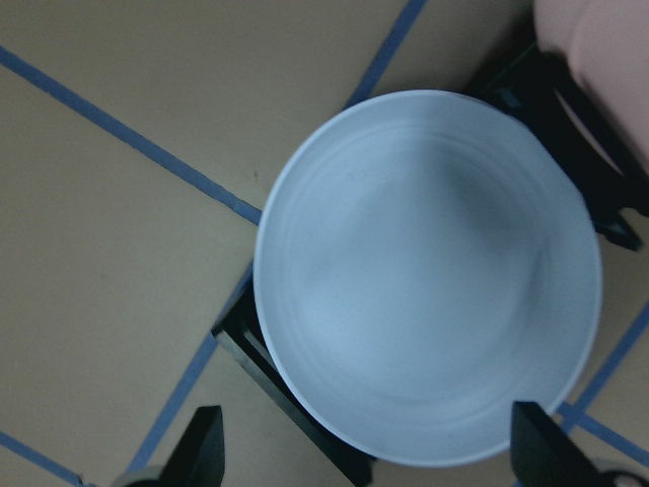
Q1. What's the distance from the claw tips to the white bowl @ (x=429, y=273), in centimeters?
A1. 15 cm

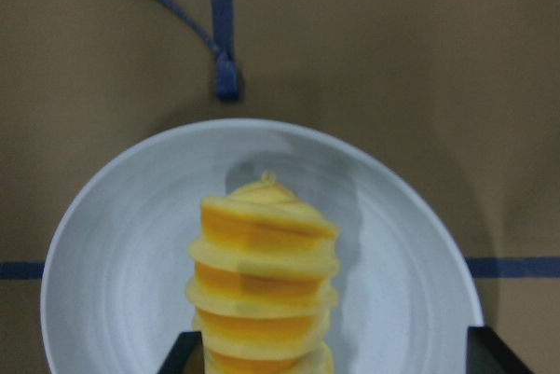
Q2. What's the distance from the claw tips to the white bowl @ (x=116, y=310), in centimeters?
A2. 13 cm

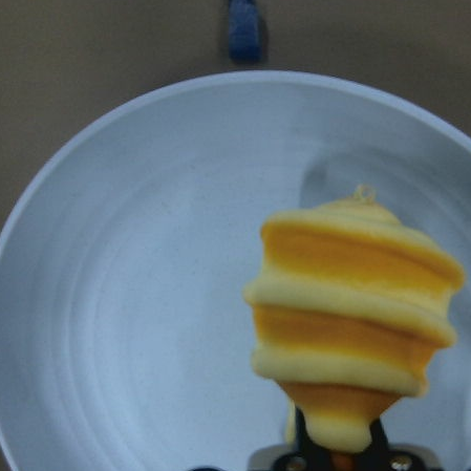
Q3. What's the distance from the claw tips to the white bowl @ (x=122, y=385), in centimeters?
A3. 9 cm

